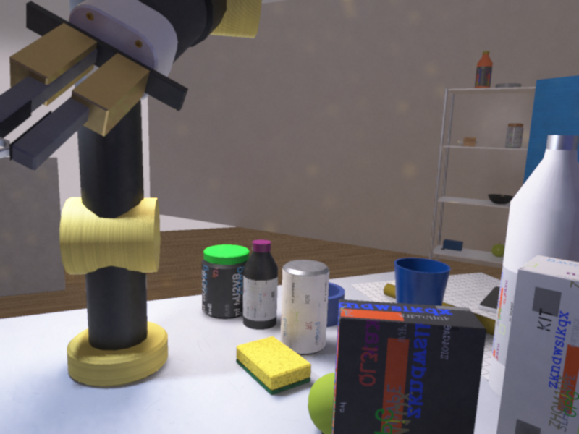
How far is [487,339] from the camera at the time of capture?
2.227 feet

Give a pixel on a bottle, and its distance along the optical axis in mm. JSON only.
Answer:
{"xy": [260, 288], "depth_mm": 676}

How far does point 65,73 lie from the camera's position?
0.27 metres

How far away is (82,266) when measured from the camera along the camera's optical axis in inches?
20.12

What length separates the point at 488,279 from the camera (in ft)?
3.22

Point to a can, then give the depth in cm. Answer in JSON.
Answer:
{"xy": [305, 306], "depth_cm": 59.6}

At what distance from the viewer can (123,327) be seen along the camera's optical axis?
53.6 centimetres

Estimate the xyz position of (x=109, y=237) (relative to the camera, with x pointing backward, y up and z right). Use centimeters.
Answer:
(-50.2, -2.4, -20.7)

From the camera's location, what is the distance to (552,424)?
1.184ft

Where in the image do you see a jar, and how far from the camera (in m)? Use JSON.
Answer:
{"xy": [224, 281], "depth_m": 0.706}

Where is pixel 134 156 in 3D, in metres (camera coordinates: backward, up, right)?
(-0.513, 0.071, -0.182)

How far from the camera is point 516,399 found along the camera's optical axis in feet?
1.24

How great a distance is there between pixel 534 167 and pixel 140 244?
1.04 m

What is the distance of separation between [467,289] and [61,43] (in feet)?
2.81

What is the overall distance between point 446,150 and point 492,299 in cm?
159.3

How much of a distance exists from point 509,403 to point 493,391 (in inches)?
6.91

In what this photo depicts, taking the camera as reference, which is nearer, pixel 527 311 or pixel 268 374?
pixel 527 311

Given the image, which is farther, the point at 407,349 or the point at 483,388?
the point at 483,388

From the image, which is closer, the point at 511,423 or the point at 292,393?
the point at 511,423

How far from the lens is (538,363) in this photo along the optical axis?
36.3cm

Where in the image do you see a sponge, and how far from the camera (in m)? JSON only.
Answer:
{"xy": [273, 364], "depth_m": 0.535}
